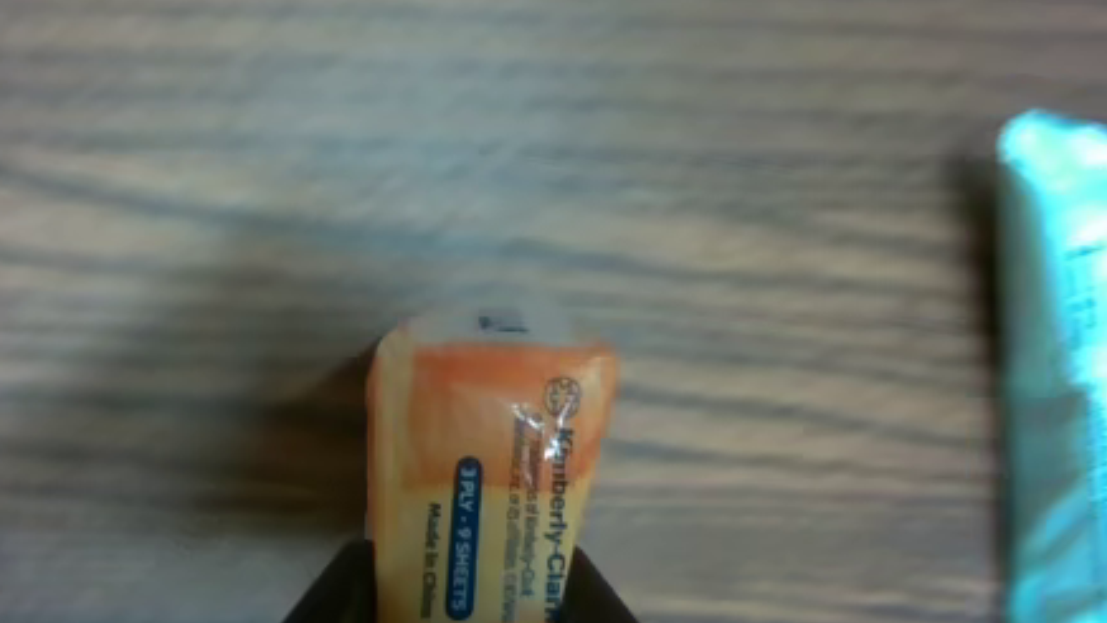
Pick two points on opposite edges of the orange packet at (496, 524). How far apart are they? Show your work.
Physical size ~ 2.0 cm
Edges: (368, 524), (578, 524)
Size in the image = 578 - 368 = 210 px
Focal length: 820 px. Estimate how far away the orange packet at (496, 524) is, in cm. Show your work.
Depth = focal length * physical size / size in the image = 820 * 2.0 / 210 = 7.8 cm
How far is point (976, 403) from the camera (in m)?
0.157
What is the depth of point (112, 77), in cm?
13.2
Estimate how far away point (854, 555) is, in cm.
15.1
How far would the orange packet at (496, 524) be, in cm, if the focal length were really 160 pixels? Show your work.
Depth = focal length * physical size / size in the image = 160 * 2.0 / 210 = 1.5 cm
